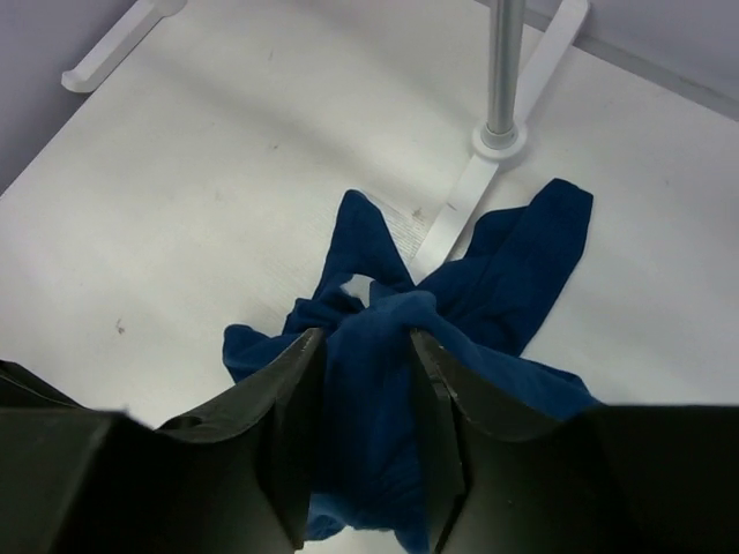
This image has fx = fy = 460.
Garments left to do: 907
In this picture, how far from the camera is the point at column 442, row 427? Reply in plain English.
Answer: The point at column 442, row 427 appears at a camera distance of 8.4 cm.
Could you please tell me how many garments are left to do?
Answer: 907 garments
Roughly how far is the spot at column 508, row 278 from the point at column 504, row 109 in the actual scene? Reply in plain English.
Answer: As the crow flies, the spot at column 508, row 278 to the point at column 504, row 109 is 15.3 cm.
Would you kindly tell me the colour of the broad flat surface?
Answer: White or off-white
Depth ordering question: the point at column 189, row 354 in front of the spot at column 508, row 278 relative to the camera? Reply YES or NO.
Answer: NO.
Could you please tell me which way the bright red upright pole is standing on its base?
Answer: The upright pole is actually silver-grey, not bright red.
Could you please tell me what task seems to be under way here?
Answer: The gripper seems to be handling a piece of fabric.
